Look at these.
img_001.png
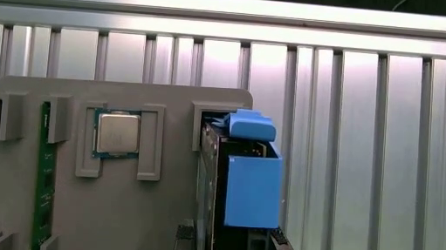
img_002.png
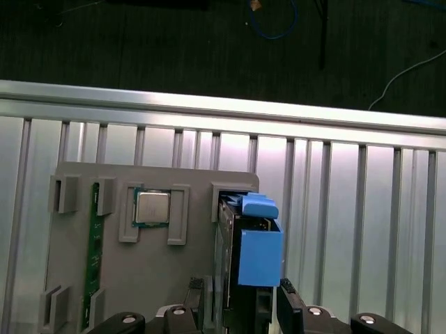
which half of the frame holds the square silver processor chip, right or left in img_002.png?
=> Left.
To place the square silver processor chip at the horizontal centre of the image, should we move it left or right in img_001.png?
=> Right.
